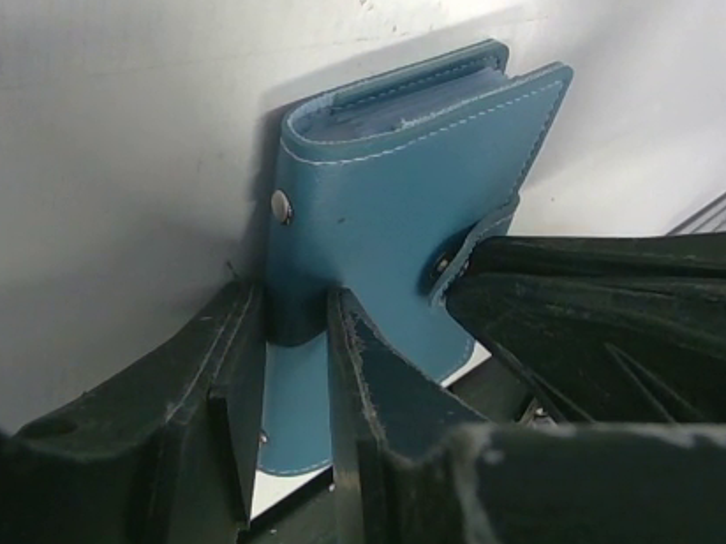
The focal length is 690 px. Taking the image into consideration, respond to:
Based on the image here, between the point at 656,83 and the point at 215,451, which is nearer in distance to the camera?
the point at 215,451

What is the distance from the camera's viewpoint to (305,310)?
0.146 metres

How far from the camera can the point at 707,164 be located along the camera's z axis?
429mm

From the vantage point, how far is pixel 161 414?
78 millimetres

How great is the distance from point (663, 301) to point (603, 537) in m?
0.131

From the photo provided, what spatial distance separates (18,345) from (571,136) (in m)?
0.189

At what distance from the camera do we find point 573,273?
0.169 meters

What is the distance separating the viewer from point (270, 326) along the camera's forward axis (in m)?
0.151

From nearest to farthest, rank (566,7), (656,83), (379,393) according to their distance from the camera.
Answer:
(379,393)
(566,7)
(656,83)

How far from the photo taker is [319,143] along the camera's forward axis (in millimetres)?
119

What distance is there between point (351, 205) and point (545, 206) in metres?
0.146

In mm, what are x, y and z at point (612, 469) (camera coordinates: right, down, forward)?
(12, 9, 35)

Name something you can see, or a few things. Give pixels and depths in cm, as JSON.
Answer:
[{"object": "blue cover", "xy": [406, 185], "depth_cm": 14.1}]

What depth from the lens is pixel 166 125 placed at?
0.107m

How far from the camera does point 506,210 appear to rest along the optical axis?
0.182 metres

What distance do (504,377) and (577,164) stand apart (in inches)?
5.57

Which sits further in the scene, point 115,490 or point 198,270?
point 198,270

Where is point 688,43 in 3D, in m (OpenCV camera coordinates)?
(0.126, -0.089, 0.268)
